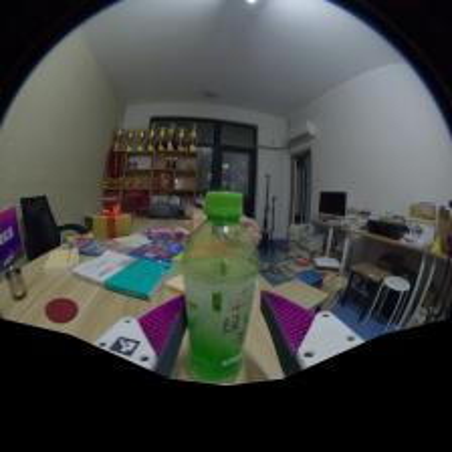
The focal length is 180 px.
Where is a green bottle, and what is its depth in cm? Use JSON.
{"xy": [220, 289], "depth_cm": 9.8}
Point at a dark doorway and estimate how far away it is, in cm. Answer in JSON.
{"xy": [237, 162], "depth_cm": 347.9}
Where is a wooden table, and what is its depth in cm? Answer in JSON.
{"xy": [91, 303], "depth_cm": 23.9}
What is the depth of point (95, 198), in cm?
240.3
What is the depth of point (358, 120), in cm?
150.5
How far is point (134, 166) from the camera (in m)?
2.827
